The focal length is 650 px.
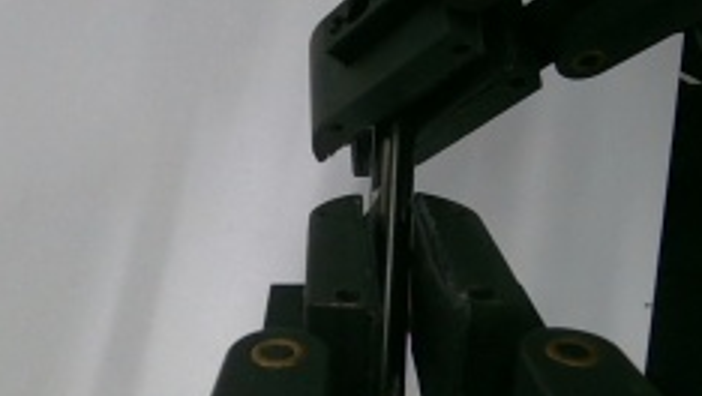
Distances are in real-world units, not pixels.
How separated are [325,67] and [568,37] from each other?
1.38 inches

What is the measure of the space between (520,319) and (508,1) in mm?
46

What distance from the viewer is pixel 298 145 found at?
183 mm

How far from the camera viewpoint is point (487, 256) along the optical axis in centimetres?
8.6

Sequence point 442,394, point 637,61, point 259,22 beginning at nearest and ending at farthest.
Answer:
point 442,394 → point 259,22 → point 637,61

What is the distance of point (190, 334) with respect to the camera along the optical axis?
0.167m

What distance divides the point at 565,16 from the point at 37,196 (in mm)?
135

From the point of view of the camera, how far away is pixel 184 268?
0.170 metres

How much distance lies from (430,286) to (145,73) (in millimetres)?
122

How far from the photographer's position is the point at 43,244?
163mm

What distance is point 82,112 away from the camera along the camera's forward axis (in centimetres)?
17.1

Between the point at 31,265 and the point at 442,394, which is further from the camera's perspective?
the point at 31,265

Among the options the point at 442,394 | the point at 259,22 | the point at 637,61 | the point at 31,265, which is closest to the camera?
the point at 442,394

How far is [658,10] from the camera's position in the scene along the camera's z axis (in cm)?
10.2

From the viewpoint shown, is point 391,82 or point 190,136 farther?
point 190,136

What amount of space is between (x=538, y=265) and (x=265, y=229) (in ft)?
0.263

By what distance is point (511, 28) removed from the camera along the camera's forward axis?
92mm

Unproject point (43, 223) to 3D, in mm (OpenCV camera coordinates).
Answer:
(-79, 7, 164)

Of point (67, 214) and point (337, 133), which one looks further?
point (67, 214)

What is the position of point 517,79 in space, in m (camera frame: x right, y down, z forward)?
(0.024, -0.017, 0.095)

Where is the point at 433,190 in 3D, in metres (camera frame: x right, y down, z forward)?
(0.023, -0.002, 0.189)

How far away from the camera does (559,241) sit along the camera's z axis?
0.640 feet

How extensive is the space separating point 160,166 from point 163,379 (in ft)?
0.183
